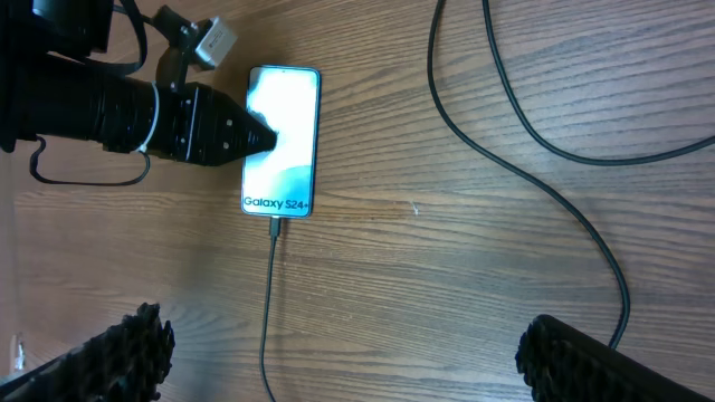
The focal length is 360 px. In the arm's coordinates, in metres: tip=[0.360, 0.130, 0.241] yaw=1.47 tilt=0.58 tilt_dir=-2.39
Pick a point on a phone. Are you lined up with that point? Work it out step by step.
Phone: at (284, 87)
Spot straight below the gripper: (481, 225)
Offset right in the picture ~ -0.203 m
Offset up in the picture ~ 0.136 m
Picture right, in the arm's axes = (cos(yaw), sin(yaw)) = (cos(1.47), sin(1.47)) = (0.101, 0.995)
Picture up, in the arm's axes = (-sin(yaw), cos(yaw)) = (-0.995, 0.101)
Move = offset right * picture right + offset up * picture up = -0.203 * (0.101, 0.995) + 0.136 * (-0.995, 0.101) = (-0.156, -0.188) m
New position = tip + move = (0.360, 0.130) + (-0.156, -0.188) = (0.204, -0.058) m
Length of the move = sqrt((-0.156)**2 + (-0.188)**2) = 0.244 m
Lined up (within 0.02 m)? 0.244 >= 0.02, so no
